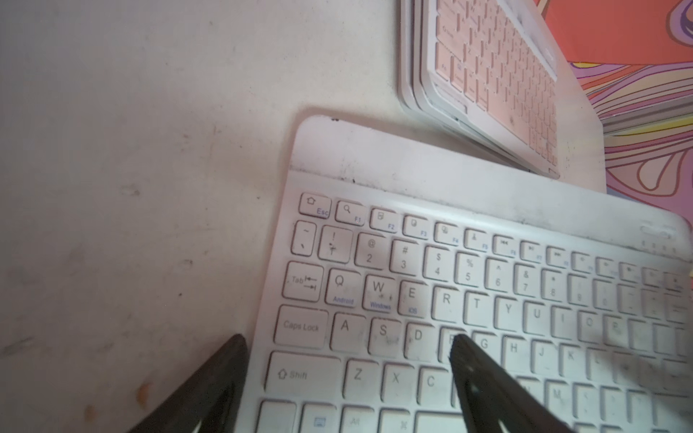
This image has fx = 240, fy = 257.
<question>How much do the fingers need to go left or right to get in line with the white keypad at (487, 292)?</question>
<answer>Should be 74 millimetres right.</answer>
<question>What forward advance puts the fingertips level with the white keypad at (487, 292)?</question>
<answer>Estimated 34 millimetres.</answer>
